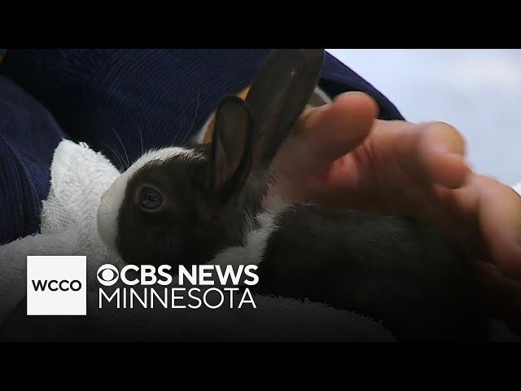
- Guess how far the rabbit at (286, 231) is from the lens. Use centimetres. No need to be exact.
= 41
